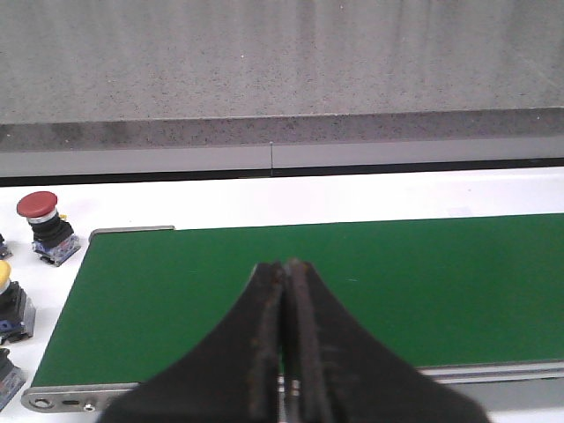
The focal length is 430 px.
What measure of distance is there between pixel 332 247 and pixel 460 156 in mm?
293

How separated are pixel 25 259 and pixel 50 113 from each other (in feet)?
0.594

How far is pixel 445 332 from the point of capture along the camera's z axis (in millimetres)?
320

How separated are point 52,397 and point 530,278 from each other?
369 mm

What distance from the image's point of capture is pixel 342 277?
1.192ft

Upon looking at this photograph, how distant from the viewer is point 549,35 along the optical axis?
724 millimetres

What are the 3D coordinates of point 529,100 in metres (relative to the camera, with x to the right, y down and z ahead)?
(0.307, -0.114, 0.544)

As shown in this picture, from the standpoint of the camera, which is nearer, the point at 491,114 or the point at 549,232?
the point at 549,232

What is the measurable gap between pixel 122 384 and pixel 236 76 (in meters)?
0.436

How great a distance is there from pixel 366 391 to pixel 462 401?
0.013 m

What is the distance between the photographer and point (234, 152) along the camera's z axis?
1.865 feet

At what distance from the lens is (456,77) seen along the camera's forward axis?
23.63 inches

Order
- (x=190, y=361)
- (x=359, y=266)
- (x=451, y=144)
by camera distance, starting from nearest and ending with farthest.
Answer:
(x=190, y=361) → (x=359, y=266) → (x=451, y=144)

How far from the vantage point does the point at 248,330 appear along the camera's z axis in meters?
0.080

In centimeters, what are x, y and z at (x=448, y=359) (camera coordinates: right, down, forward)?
(11.5, 11.7, 30.3)

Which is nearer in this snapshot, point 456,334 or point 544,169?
point 456,334

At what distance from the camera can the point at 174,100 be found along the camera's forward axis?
1.828 feet

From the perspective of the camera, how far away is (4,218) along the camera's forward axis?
1.734 feet

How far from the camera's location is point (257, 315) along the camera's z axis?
8.6 cm

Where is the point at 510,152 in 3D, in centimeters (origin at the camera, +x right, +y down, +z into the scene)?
(30.6, -5.4, 58.5)

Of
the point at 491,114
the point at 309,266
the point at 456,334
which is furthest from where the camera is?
the point at 491,114

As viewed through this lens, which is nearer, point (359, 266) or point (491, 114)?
point (359, 266)

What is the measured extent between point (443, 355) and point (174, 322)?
198 mm
